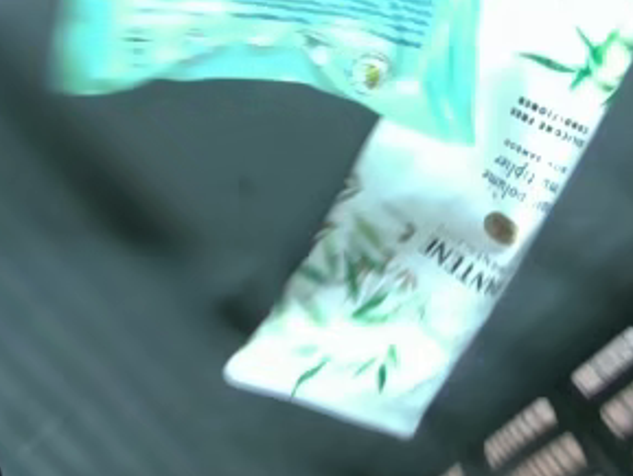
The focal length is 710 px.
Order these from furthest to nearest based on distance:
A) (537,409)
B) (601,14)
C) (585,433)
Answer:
(537,409)
(585,433)
(601,14)

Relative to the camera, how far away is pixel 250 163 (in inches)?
9.31

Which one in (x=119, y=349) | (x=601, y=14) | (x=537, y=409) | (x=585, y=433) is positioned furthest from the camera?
(x=119, y=349)

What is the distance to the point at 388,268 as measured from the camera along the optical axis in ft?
0.682

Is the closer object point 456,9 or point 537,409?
point 456,9

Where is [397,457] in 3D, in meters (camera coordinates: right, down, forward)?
(0.028, 0.076, 0.247)

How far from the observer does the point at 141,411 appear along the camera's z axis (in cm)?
25.5

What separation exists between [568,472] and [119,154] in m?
0.170

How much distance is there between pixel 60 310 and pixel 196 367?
51 millimetres

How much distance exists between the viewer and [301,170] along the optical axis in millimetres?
235

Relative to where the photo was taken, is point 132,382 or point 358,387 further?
point 132,382

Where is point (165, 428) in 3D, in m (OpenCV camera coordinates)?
(-0.053, 0.068, 0.255)

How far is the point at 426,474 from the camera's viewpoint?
24.0cm

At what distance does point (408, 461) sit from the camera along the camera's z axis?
246 mm

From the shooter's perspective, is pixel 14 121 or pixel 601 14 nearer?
pixel 601 14

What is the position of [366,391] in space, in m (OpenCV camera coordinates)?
(0.016, 0.049, 0.228)

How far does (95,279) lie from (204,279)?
38 millimetres

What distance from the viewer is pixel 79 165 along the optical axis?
9.51 inches

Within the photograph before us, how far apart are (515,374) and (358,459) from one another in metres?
0.063

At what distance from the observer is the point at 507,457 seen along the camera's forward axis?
0.217m

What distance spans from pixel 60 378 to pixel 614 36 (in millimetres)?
210

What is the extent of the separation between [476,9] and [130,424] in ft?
0.592

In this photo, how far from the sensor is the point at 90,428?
10.13 inches
